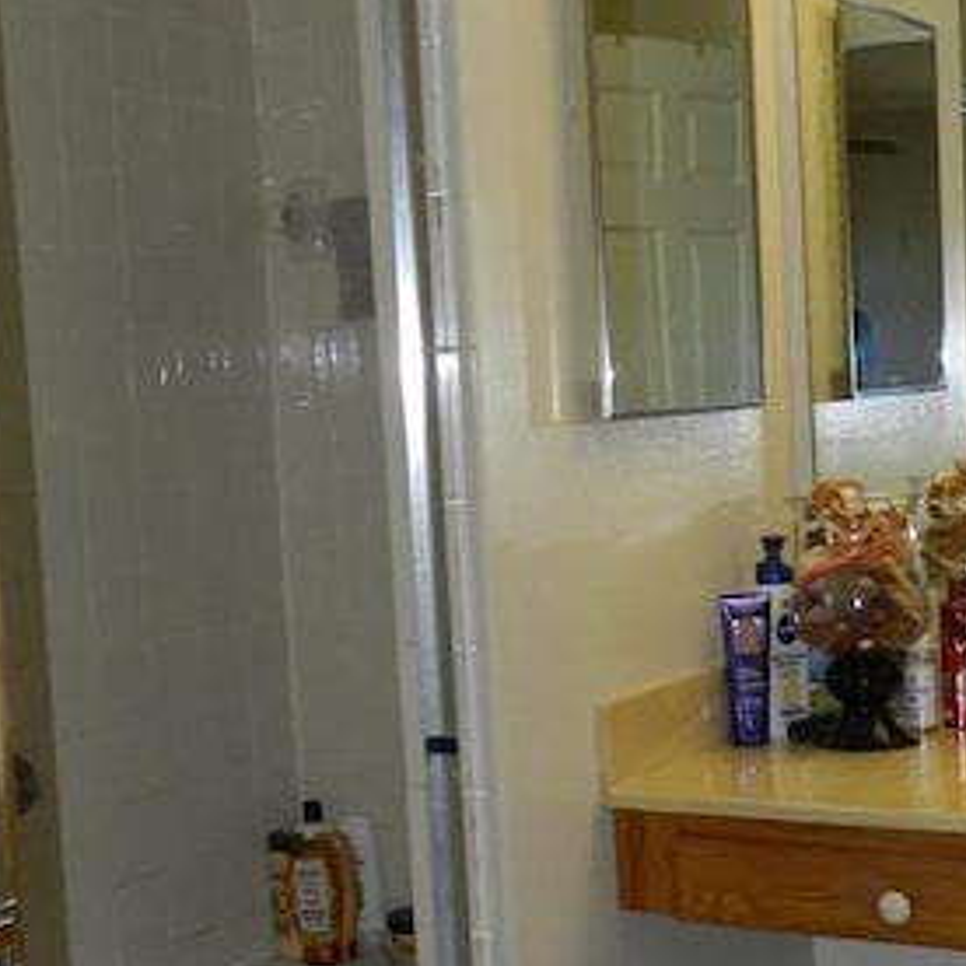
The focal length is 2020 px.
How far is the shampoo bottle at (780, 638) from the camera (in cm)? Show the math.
Endpoints: (771, 533), (788, 739)
Actual size ≈ 25.9 cm
Size in the image = √((788 − 771)² + (739 − 533)²) = 207 px
Depth = focal length × actual size ÷ size in the image = 2020 × 25.9 ÷ 207 = 252.7 cm
